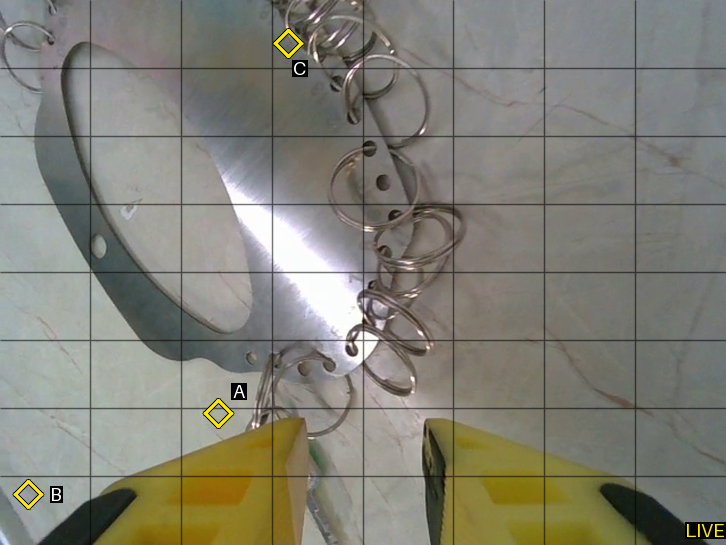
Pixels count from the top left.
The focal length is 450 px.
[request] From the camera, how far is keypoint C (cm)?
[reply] Around 12.5 cm.
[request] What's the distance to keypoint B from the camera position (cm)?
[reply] Around 20.2 cm.
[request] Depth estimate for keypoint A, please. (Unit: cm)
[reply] Around 15.1 cm.
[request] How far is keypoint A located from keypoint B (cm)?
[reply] Around 12.6 cm.
